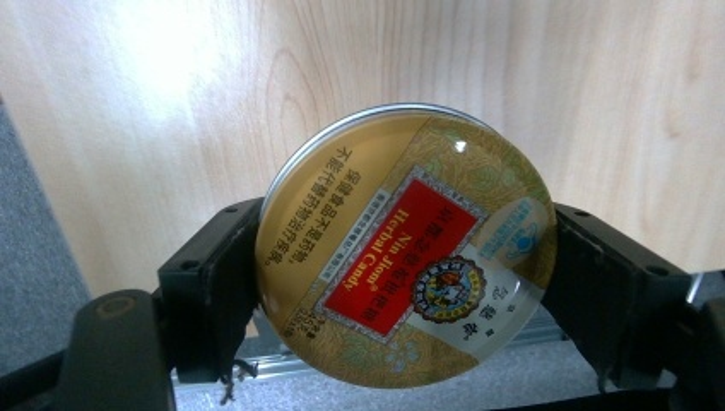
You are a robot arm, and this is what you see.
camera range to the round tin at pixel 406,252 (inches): 3
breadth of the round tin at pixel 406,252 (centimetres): 7
